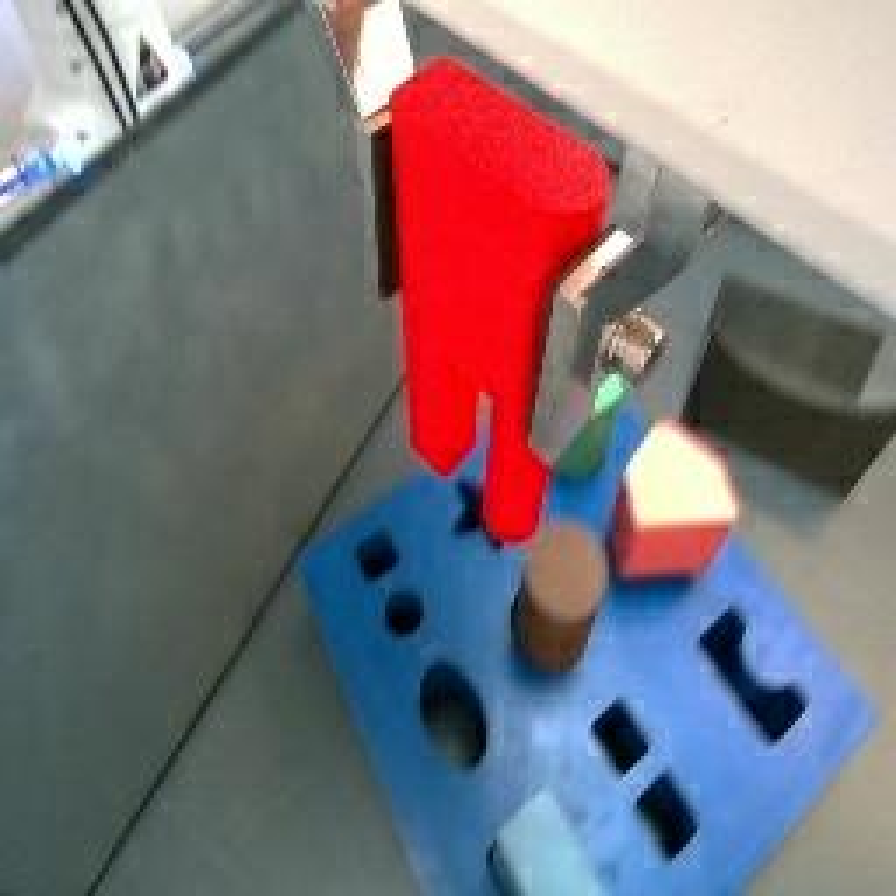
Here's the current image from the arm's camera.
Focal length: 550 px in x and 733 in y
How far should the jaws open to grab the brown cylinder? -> 3.5 cm wide.
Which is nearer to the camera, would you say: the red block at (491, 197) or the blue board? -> That would be the red block.
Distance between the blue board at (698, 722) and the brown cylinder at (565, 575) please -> The distance is about 9.4 cm.
